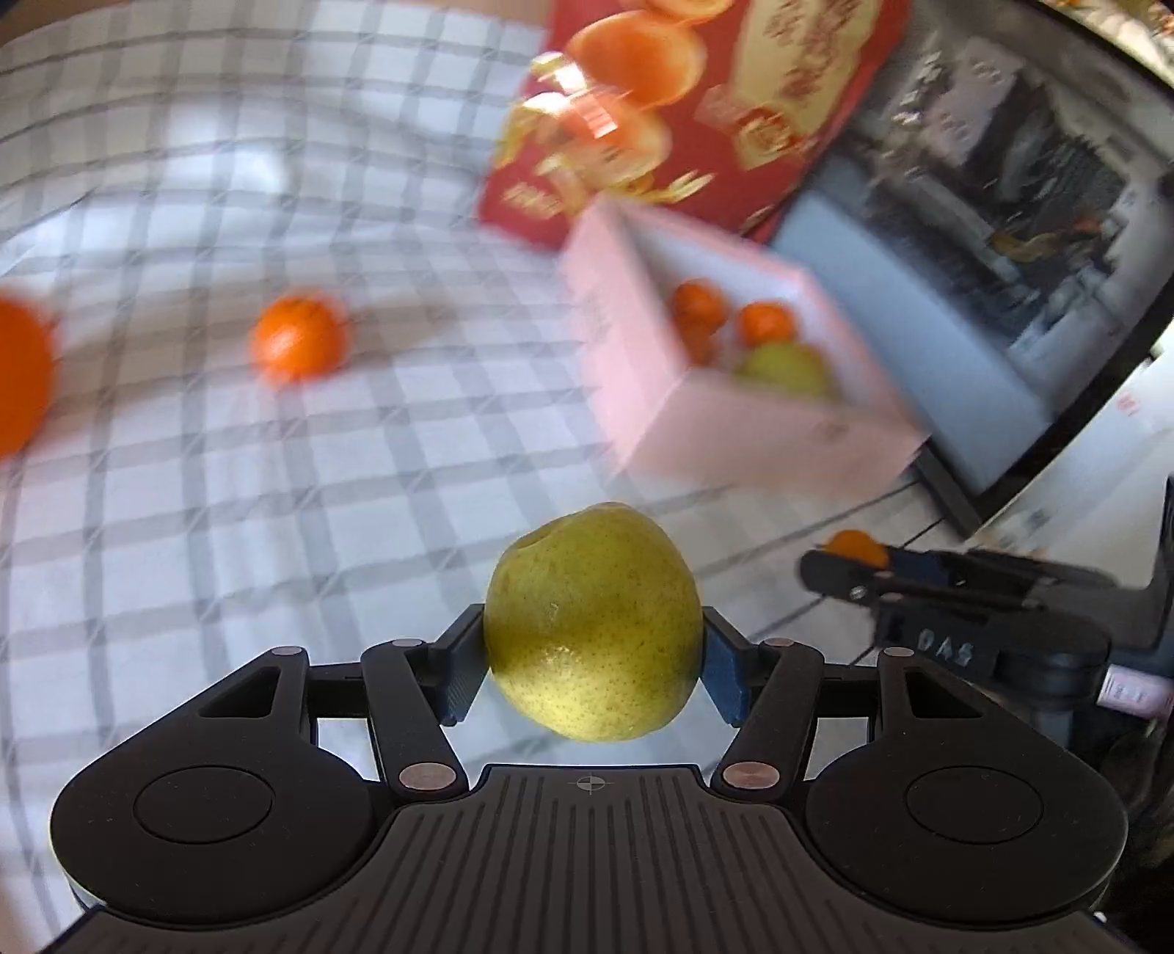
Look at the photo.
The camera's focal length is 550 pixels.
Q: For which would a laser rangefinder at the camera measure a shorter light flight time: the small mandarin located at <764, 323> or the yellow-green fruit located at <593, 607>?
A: The yellow-green fruit
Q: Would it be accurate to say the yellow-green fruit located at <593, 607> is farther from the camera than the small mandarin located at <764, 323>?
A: No
